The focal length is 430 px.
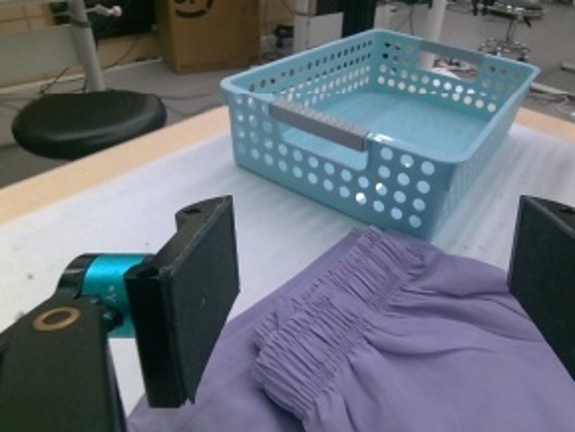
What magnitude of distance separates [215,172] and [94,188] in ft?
0.331

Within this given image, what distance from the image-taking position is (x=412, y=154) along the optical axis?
0.288 m

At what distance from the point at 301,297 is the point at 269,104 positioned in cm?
17.0

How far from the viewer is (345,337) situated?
230 mm

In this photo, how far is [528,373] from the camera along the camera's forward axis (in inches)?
8.58

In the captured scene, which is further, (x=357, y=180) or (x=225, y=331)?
(x=357, y=180)

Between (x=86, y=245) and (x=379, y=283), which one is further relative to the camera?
(x=86, y=245)

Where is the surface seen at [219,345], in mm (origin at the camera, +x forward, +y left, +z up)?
(246, 37, -72)

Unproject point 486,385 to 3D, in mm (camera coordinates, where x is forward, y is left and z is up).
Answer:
(213, -103, -88)

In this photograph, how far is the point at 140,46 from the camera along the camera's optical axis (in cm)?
257.0

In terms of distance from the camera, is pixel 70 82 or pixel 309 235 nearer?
pixel 309 235

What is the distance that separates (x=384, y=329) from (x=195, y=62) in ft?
8.334

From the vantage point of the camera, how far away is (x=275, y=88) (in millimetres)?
447

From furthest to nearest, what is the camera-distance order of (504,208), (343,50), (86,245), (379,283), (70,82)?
(70,82) → (343,50) → (504,208) → (86,245) → (379,283)

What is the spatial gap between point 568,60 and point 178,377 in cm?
385.8

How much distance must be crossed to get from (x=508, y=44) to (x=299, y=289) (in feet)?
11.393

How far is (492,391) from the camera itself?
0.210 metres

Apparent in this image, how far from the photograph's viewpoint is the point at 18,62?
64.86 inches

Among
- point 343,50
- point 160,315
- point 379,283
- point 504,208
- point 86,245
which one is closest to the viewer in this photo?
point 160,315

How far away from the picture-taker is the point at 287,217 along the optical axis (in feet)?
1.164

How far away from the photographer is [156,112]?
106.6 centimetres

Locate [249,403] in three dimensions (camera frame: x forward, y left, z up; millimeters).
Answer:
(223, 19, -96)

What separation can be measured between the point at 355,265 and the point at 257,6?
8.598 feet
